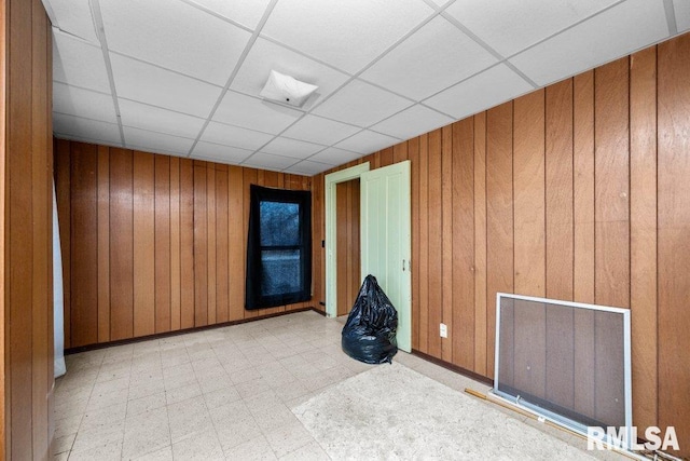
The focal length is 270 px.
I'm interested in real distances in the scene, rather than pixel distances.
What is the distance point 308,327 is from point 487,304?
257 cm

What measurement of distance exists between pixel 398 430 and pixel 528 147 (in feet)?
7.81

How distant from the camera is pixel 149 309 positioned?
3.63m

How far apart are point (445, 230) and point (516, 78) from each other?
1.41 metres

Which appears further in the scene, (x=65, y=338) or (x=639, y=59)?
(x=65, y=338)

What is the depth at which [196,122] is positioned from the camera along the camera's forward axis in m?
2.69

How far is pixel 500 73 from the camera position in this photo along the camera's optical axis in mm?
1922

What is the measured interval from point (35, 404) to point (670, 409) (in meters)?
3.41

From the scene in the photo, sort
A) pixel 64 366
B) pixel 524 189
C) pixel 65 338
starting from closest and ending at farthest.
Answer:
pixel 524 189 < pixel 64 366 < pixel 65 338

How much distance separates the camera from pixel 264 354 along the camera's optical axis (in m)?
3.18

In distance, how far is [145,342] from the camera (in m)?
3.55

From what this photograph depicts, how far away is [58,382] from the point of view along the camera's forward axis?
2557 millimetres

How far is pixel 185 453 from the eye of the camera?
1.73 meters

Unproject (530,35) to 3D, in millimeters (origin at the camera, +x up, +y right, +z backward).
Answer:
(1097, 1046, -1543)

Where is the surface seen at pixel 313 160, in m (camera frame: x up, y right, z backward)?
(1.03, -0.47, -4.05)

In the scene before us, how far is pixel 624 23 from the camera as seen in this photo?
147cm

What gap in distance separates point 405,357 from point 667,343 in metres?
2.04

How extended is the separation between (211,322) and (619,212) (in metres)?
4.67

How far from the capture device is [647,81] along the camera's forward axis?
5.61ft

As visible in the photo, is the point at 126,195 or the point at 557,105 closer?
the point at 557,105

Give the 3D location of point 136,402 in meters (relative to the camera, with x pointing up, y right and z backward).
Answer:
(-1.43, -1.73, -2.28)

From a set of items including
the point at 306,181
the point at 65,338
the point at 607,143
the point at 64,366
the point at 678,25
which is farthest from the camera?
the point at 306,181
